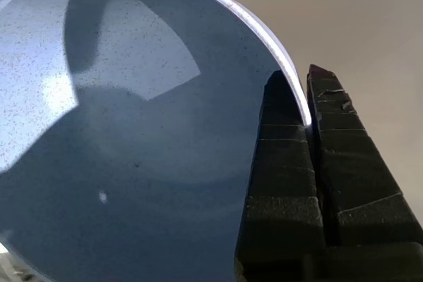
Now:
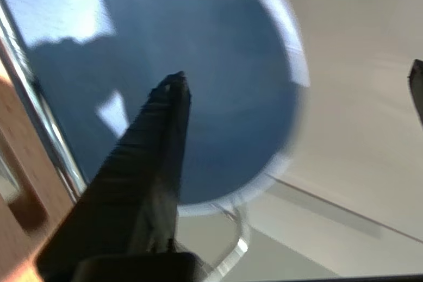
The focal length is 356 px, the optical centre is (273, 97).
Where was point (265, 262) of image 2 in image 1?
out of view
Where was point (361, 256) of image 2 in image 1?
out of view
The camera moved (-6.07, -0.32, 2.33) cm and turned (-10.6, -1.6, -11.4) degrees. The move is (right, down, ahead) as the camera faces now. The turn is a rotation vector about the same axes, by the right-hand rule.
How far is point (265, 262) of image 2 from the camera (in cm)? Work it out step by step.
Match in image 1: out of view, so can't triangulate
Estimated depth ≈ 50.0 cm
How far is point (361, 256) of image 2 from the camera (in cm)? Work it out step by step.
Match in image 1: out of view, so can't triangulate
Estimated depth ≈ 37.3 cm
